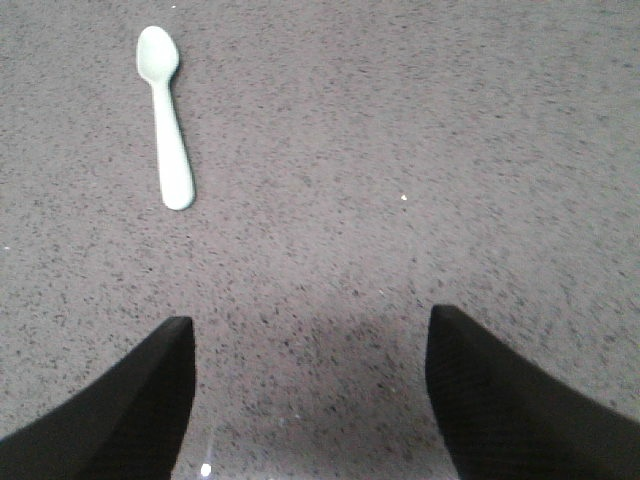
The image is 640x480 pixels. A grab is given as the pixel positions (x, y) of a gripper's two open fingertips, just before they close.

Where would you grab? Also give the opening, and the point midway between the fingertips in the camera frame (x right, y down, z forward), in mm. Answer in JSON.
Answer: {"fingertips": [[144, 121], [191, 110]], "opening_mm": 36, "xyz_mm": [-104, -76, 369]}

